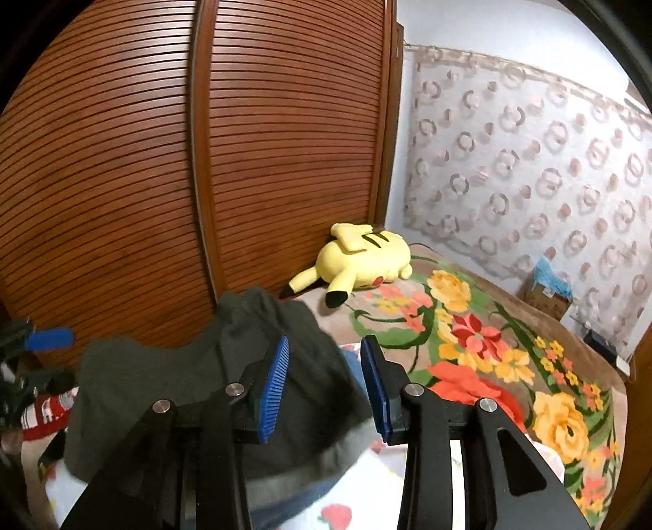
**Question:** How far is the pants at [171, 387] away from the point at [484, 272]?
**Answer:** Roughly 188.5cm.

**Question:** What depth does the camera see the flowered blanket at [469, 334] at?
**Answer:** About 74.7cm.

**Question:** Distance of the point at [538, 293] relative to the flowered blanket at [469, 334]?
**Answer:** Roughly 81.4cm.

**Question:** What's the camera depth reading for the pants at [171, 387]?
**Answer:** Approximately 15.6cm.

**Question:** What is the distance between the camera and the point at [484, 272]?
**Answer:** The point at [484, 272] sits about 154.3cm away.

